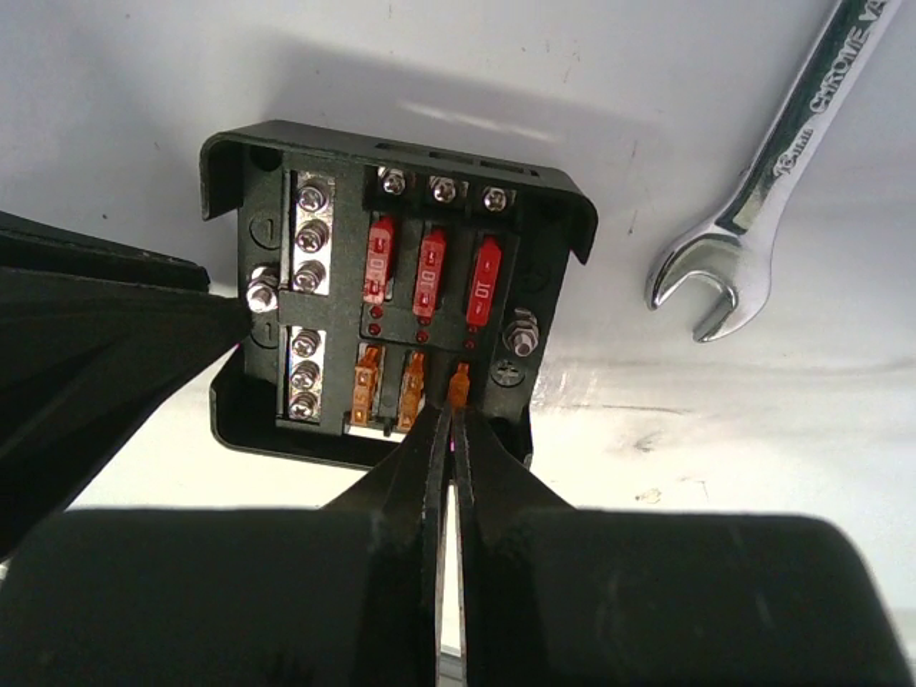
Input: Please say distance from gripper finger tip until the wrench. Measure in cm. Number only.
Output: 9.0
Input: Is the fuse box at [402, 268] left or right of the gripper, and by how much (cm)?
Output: 0.9 to the left
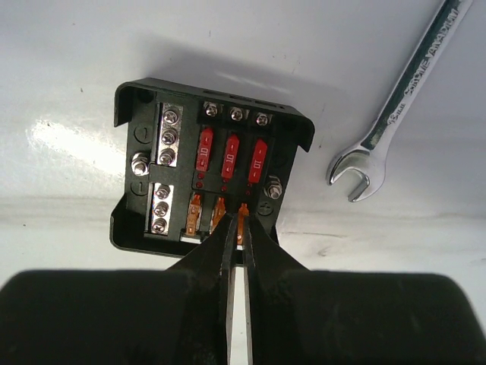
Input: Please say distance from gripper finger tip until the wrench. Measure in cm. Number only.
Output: 8.5
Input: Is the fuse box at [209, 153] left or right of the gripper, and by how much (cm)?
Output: 1.0 to the left
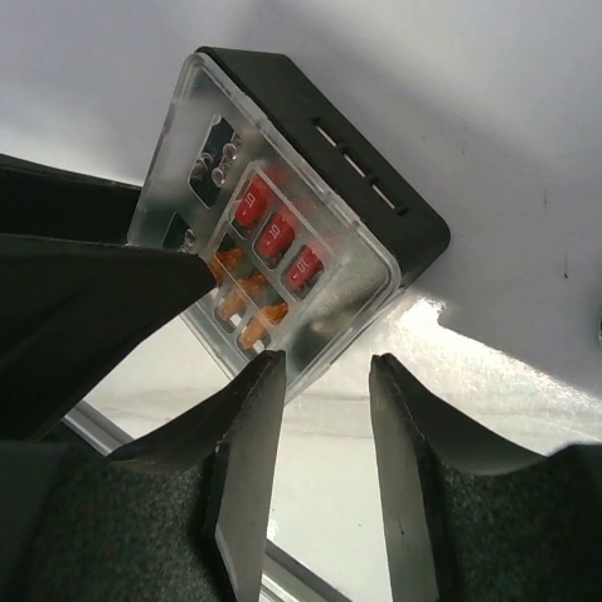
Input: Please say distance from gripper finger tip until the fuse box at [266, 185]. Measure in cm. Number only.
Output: 5.4
